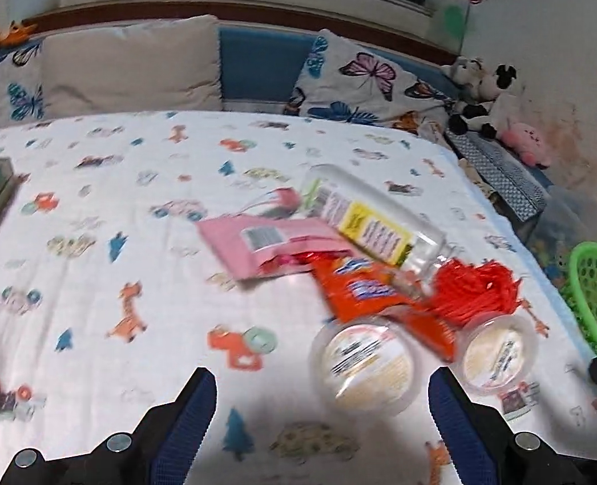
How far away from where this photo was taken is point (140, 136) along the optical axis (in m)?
0.415

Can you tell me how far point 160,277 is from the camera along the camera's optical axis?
0.253 meters

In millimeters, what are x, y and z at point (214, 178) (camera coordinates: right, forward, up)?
(-89, 364, 69)

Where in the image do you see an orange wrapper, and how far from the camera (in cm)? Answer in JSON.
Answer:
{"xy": [359, 289], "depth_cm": 22.2}

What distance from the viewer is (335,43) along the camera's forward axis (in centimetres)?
106.7

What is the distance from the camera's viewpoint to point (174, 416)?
0.264 ft

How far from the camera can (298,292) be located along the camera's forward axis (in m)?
0.268

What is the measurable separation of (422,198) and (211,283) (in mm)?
290

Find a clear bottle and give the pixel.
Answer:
(371,224)

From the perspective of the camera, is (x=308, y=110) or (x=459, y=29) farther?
(x=459, y=29)

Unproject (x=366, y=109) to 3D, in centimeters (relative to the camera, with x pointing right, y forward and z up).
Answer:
(22.2, 112.1, 45.7)

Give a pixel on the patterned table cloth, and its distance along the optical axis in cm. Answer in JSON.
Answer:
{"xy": [92, 292], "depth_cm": 23.0}

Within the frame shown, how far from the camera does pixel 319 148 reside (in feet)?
1.531

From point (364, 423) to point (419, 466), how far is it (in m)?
0.047

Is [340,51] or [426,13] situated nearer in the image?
[340,51]

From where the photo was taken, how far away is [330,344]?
0.662ft

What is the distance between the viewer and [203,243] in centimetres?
28.8

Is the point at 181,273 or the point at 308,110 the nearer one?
the point at 181,273

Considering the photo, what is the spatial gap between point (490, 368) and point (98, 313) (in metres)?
0.285

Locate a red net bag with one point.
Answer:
[478, 286]

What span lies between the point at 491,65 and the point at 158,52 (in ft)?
4.343

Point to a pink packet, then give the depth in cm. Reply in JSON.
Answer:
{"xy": [266, 241], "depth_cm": 25.8}
